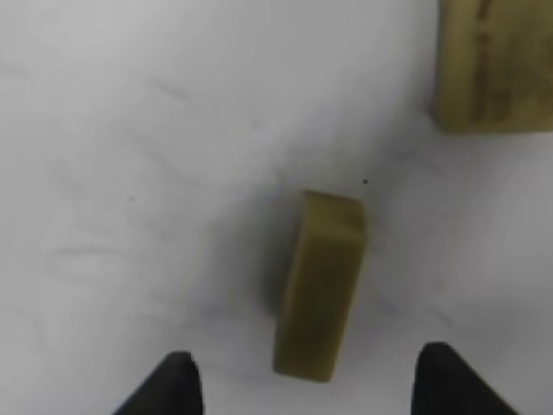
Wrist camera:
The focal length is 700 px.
The small olive-tan eraser length? -> 0.038 meters.
To pick up the small olive-tan eraser, how wide is it across? -> 0.013 meters.
